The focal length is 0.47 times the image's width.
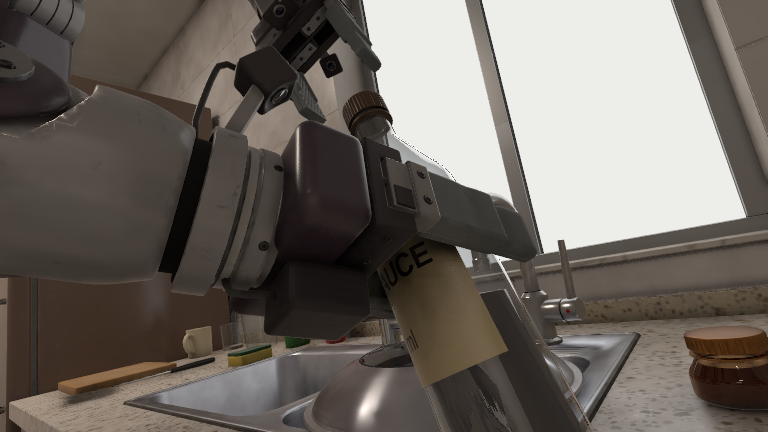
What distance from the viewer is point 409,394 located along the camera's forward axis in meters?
0.344

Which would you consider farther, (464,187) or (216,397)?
(216,397)

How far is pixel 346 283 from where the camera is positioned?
15.5cm

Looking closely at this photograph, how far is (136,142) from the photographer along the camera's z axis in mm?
119

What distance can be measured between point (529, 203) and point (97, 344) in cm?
138.6

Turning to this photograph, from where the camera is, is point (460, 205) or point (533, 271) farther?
point (533, 271)

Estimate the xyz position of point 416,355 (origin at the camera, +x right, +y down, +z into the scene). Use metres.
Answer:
(0.016, 0.069, 0.186)

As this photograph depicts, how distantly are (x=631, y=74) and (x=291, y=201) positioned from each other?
38.10 inches

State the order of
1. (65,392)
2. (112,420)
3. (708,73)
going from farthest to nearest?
(65,392) → (708,73) → (112,420)

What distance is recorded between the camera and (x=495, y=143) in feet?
3.411

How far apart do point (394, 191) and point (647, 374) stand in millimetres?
395

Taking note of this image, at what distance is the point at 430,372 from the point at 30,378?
1.424m

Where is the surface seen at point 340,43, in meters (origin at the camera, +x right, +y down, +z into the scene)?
(-0.150, -0.595, 1.291)

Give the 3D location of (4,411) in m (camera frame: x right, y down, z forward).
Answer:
(-1.058, 0.545, 1.044)

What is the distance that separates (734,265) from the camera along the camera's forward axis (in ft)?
1.932

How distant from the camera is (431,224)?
0.160m

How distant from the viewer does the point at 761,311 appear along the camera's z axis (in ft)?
1.827

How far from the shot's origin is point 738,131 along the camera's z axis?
70.4 cm

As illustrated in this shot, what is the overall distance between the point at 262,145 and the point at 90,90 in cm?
62.5

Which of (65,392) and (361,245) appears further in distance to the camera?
(65,392)

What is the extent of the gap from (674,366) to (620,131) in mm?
615

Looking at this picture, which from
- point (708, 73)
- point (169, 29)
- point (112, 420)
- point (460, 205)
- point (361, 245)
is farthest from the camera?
point (169, 29)

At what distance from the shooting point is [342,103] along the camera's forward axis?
1.220 meters
